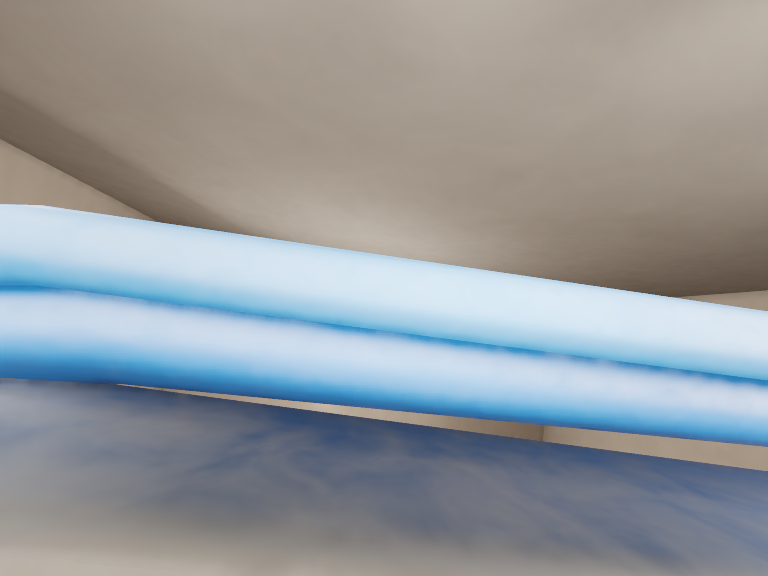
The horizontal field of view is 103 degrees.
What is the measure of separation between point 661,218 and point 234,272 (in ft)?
5.587

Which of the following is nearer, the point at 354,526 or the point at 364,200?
the point at 354,526

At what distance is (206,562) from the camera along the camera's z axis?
103 mm

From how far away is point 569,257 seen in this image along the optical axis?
6.551ft

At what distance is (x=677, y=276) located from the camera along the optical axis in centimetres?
202.7

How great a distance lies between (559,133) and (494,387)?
36.93 inches

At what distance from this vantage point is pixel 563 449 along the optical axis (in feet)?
0.895

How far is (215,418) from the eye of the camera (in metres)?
0.214

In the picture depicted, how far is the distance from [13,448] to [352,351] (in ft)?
0.582

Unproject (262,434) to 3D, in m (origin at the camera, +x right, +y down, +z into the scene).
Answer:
(-0.079, 0.096, 0.200)

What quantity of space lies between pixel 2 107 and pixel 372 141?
156.1 cm

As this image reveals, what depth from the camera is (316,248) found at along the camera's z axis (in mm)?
229

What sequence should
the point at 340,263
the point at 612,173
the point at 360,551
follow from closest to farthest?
the point at 360,551 < the point at 340,263 < the point at 612,173

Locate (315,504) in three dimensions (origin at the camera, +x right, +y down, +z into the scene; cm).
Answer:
(-3.0, 9.5, 13.5)

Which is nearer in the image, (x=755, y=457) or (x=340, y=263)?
(x=340, y=263)

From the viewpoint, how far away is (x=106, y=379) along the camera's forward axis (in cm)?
23.9

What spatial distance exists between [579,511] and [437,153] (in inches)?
43.64

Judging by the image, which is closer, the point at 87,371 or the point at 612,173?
the point at 87,371

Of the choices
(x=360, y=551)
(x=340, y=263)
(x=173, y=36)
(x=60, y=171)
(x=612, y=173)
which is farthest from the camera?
(x=60, y=171)

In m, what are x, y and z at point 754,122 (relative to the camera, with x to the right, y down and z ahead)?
(0.912, -0.407, 0.753)

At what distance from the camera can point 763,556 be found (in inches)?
5.96

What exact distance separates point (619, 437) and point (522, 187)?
9.633 ft

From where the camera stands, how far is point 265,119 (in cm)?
105.8
